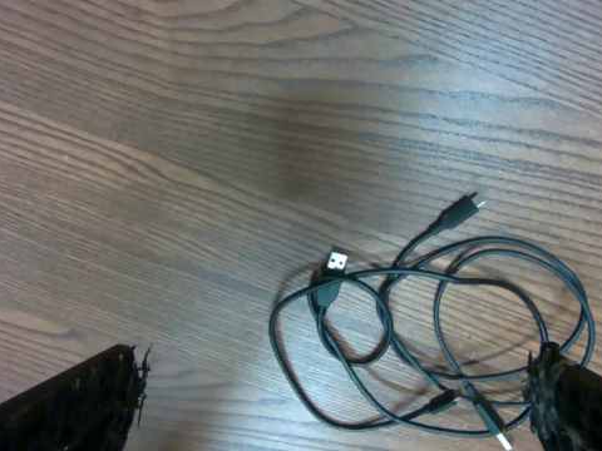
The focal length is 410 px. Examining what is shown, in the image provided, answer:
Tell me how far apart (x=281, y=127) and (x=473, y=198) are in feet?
0.452

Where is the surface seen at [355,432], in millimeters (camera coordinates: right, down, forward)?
(46, 174, 337)

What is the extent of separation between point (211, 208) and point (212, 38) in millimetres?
112

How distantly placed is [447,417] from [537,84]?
0.851ft

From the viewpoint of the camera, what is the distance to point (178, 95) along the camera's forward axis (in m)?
0.278

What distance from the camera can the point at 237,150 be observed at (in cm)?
28.3

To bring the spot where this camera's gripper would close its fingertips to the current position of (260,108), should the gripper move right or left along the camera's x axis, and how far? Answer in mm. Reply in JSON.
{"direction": "left", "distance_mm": 34}

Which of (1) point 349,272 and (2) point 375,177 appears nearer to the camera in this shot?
(2) point 375,177

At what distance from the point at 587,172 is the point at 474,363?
161mm

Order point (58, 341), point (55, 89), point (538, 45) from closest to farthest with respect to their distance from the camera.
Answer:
1. point (538, 45)
2. point (55, 89)
3. point (58, 341)

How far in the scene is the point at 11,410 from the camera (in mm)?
68

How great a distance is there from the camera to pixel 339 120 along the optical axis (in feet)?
0.874

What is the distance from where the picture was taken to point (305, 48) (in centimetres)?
25.7

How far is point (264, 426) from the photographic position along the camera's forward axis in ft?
1.144

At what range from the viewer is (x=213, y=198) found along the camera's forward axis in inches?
11.63

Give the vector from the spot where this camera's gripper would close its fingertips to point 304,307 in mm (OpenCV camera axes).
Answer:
(-5, 28, 215)

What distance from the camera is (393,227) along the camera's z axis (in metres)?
0.281

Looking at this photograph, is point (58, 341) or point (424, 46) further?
point (58, 341)

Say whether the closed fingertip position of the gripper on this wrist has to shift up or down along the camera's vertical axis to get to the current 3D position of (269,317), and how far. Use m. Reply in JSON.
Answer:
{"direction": "down", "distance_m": 0.037}

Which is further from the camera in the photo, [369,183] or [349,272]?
[349,272]

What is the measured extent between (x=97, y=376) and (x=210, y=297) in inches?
9.36

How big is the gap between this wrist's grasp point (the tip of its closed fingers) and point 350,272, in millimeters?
203

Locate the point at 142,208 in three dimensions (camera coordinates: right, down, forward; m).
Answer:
(-0.114, -0.012, 0.306)

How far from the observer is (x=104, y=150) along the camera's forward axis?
0.976ft

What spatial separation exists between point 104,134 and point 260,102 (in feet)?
0.368

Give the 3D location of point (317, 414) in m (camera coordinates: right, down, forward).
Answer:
(0.015, 0.156, 0.336)

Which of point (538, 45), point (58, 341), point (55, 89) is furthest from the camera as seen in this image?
point (58, 341)
